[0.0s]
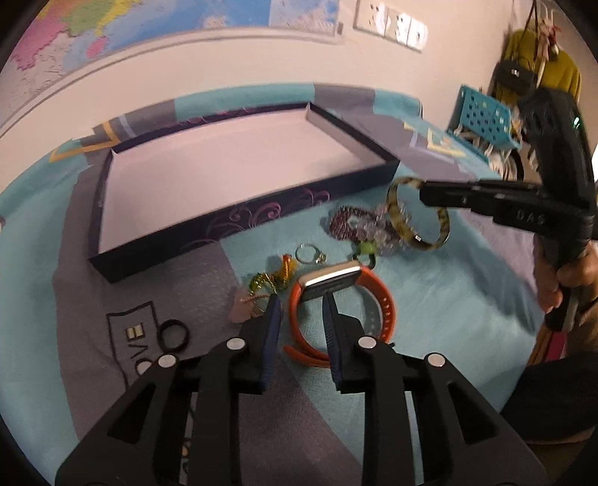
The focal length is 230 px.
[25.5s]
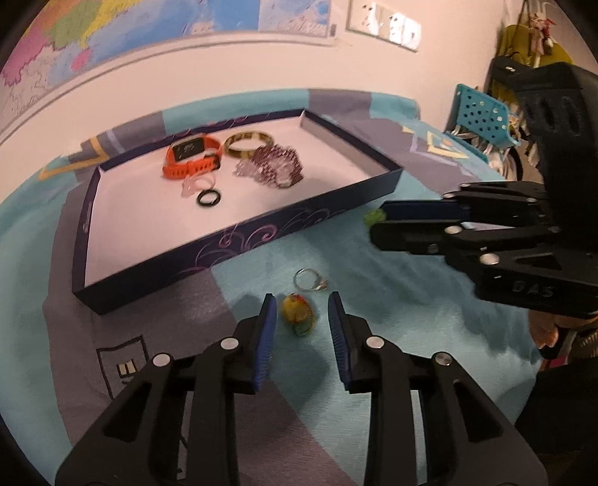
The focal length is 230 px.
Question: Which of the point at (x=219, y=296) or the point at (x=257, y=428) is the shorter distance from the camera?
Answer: the point at (x=257, y=428)

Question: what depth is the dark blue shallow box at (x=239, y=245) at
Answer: 15.2 cm

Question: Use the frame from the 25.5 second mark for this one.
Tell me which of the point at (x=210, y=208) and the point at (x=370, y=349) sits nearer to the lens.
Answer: the point at (x=370, y=349)

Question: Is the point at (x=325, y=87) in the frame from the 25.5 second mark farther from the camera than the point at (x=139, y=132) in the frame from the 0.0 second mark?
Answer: yes

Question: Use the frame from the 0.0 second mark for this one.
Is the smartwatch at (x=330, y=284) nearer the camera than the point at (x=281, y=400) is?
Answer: no

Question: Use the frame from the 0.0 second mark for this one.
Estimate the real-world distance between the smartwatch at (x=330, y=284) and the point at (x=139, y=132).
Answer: 35.2 cm

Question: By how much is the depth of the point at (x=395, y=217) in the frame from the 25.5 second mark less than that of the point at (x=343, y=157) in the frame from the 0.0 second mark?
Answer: 12.4 cm

